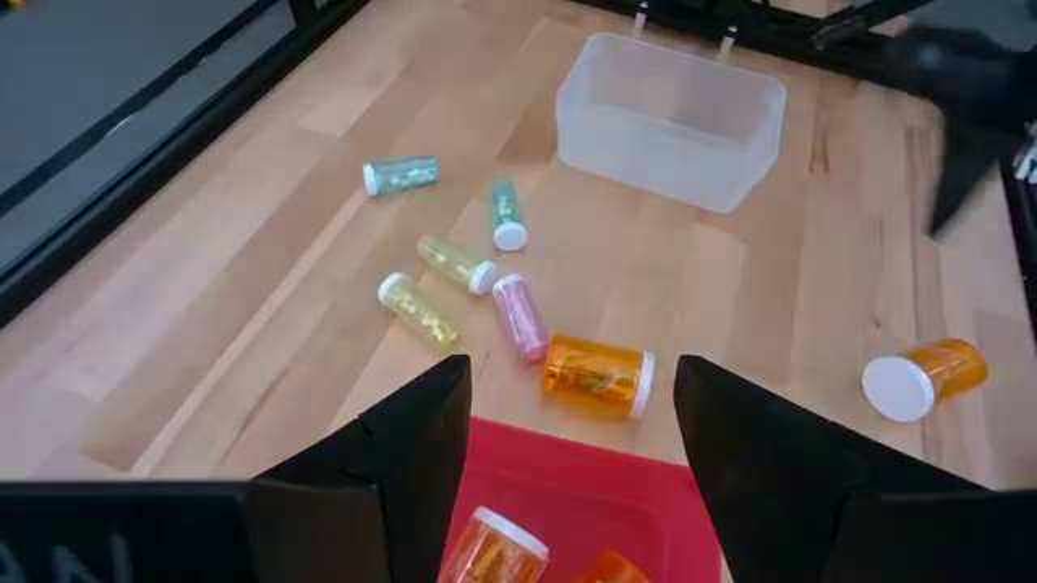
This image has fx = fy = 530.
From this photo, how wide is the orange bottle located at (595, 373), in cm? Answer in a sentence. To fit around the orange bottle located at (595, 373), the fingers should spread 6.7 centimetres.
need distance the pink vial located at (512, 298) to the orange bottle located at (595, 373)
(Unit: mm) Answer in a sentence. The distance of the pink vial located at (512, 298) from the orange bottle located at (595, 373) is about 83 millimetres.
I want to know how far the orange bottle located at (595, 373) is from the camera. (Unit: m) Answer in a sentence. From where the picture was taken, the orange bottle located at (595, 373) is about 0.333 metres away.
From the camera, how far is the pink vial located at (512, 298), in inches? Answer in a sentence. The pink vial located at (512, 298) is at a depth of 14.8 inches.
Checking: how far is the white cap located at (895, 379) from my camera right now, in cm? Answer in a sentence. The white cap located at (895, 379) lies at roughly 35.3 centimetres from the camera.
